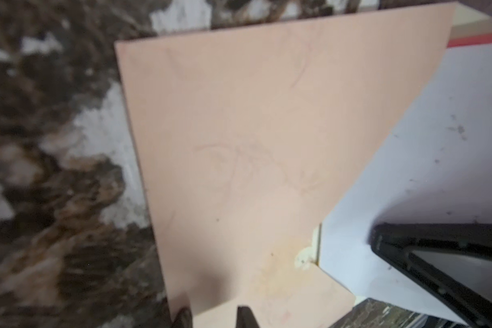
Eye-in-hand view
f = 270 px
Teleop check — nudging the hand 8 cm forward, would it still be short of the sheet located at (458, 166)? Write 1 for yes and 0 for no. 0
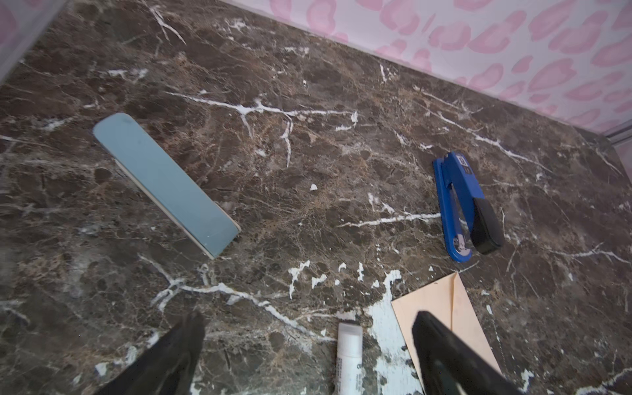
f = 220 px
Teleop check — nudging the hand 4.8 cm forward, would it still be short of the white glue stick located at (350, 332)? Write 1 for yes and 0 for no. 1
